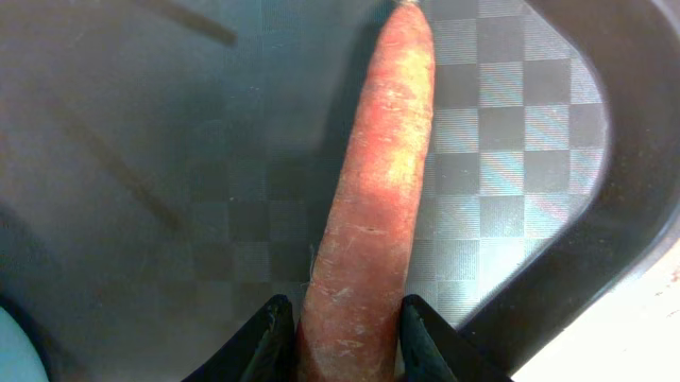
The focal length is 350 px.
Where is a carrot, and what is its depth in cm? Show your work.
Pixel: (355, 292)
Opposite edges: (337, 188), (419, 200)
Size in pixels = √((419 − 337)² + (200 − 188)²) = 83 px
Physical size ≈ 2.0 cm
Distance from the camera = focal length × physical size / size in pixels = 350 × 2.0 / 83 = 8.4 cm
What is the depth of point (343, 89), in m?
0.100
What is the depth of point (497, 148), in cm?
9.6
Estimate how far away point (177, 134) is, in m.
0.106
